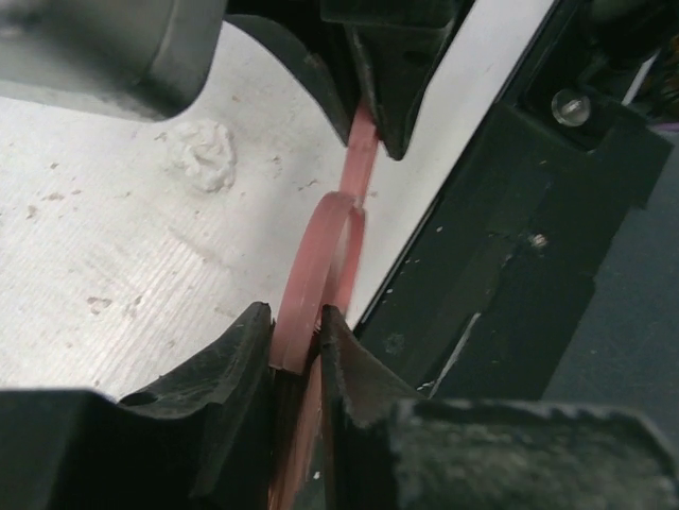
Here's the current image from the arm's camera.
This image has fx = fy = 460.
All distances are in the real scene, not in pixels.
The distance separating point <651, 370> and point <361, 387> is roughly 0.35 m.
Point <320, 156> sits 0.32 m from the camera.
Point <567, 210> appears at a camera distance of 0.35 m.
